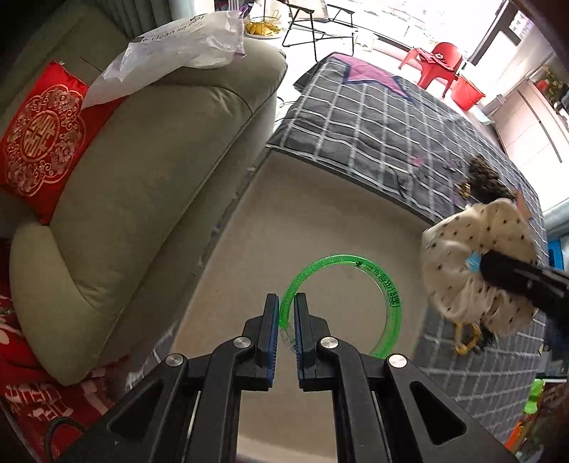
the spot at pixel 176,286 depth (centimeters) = 52.3
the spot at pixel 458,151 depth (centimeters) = 29.5
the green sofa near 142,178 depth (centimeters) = 33.0
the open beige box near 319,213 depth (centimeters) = 22.3
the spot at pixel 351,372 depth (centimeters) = 6.3
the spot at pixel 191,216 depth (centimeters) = 45.4
